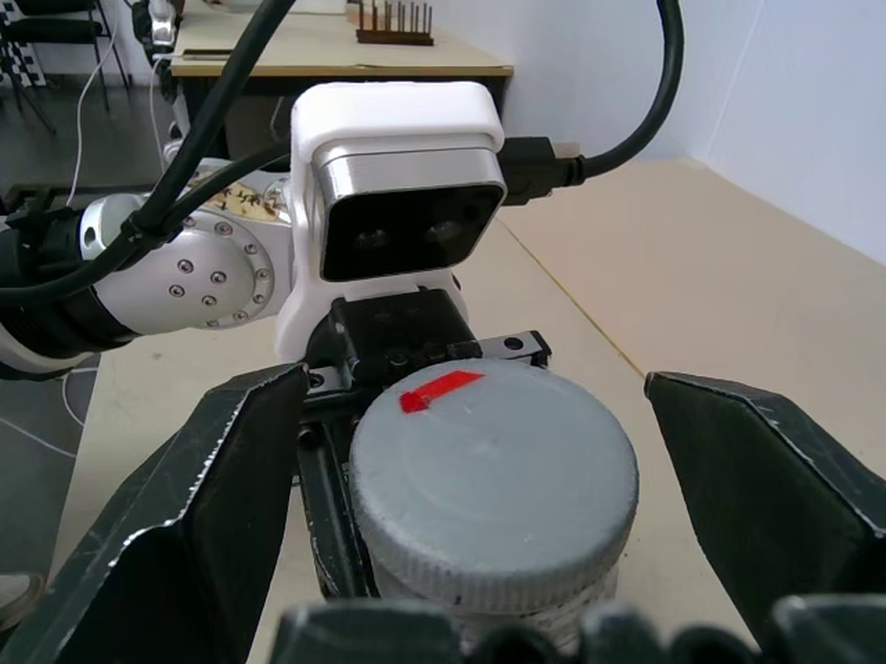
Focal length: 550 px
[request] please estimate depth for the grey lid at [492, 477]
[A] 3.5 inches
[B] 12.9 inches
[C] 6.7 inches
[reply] A
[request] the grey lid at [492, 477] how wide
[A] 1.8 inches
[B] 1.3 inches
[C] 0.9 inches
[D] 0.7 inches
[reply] A
